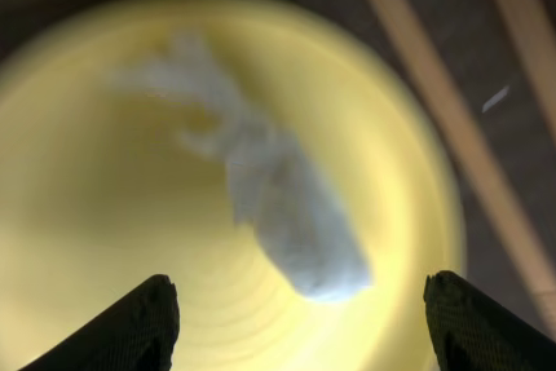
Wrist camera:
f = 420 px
The plate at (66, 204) is positioned to the gripper's left.
Along the tool axis, the plate sits beyond the tool tip by 0.06 meters.
